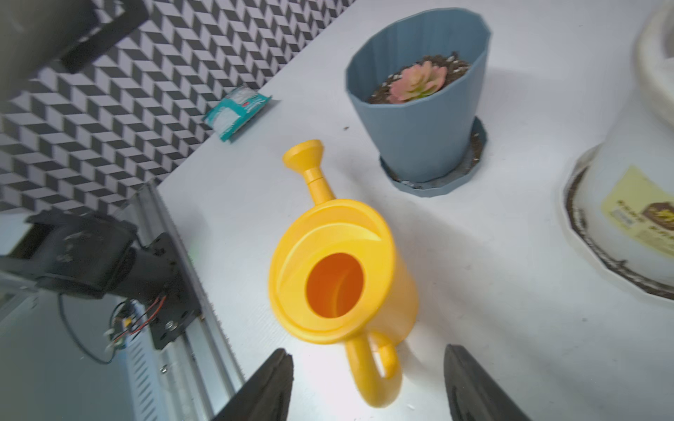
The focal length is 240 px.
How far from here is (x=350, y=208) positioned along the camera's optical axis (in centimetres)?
16.5

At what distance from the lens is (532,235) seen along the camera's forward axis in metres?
0.236

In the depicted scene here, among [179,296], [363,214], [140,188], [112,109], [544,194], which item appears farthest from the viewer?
[140,188]

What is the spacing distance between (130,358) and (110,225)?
0.170 metres

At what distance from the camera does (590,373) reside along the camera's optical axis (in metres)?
0.179

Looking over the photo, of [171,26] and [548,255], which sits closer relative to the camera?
[548,255]

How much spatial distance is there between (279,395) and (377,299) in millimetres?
71

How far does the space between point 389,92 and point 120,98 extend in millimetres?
535

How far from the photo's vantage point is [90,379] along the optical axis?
317mm

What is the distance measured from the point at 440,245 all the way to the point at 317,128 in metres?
0.294

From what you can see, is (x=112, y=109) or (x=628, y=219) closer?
(x=628, y=219)

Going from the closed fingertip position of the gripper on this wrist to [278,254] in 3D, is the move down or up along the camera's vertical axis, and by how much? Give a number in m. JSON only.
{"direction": "up", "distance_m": 0.026}

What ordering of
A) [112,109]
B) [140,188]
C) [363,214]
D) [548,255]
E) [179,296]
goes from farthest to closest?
1. [140,188]
2. [112,109]
3. [179,296]
4. [548,255]
5. [363,214]

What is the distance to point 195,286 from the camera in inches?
13.44

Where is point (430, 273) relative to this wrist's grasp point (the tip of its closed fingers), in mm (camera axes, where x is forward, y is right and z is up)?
(154, 83, -3)

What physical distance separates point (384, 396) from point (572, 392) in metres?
0.152

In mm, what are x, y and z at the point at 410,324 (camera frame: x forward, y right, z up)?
(218, 54, -91)

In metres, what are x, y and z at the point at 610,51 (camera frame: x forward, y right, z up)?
(0.308, 0.338, 0.206)

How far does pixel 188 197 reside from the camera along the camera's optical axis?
0.454 m

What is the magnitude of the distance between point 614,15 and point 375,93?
37.0 centimetres

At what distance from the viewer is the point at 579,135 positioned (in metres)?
0.264

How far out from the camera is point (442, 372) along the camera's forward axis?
8.20 inches

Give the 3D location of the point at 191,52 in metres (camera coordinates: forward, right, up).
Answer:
(0.505, -0.343, 0.334)

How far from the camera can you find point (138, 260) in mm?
306

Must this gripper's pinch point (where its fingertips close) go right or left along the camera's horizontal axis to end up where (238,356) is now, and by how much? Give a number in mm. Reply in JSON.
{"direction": "left", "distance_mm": 132}

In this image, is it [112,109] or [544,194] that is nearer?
[544,194]

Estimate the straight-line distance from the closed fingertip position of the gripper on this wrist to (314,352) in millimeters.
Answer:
179
